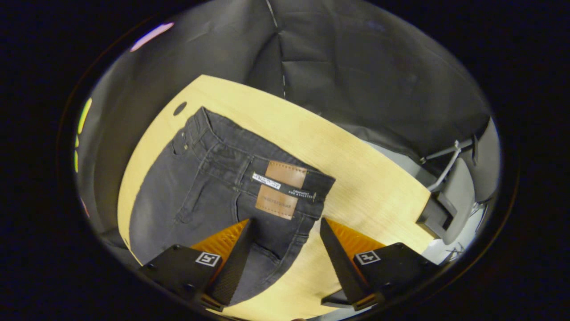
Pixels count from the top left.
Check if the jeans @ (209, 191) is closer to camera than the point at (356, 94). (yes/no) Yes
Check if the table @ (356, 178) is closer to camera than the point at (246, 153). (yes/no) Yes
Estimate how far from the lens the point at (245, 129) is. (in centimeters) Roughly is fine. About 21 centimeters
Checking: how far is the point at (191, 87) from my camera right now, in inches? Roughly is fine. About 13 inches
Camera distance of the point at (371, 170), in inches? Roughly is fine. About 6 inches
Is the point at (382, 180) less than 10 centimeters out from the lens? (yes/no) No
